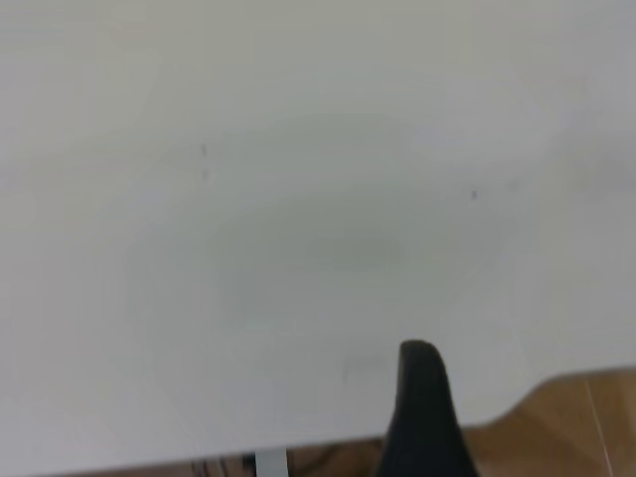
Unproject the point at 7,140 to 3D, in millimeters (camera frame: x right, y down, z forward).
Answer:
(-258, -86, 501)

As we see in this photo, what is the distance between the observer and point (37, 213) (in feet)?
1.559

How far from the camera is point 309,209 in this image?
45.8 centimetres

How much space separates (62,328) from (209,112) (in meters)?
0.200

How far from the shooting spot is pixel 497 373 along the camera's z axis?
0.406 m

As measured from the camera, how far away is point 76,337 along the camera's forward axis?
1.434 feet

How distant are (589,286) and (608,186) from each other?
0.257 feet

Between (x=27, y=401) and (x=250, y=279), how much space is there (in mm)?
173

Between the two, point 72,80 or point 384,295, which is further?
point 72,80

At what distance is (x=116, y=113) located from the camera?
501 millimetres

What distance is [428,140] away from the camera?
468 mm

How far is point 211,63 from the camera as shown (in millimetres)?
511

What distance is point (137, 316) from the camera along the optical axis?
439 millimetres

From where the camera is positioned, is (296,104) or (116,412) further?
(296,104)

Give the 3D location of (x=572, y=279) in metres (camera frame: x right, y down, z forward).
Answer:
(0.171, 0.023, 0.424)

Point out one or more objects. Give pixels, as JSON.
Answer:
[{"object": "wooden floor", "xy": [576, 428]}]

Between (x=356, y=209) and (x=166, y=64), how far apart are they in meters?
0.209
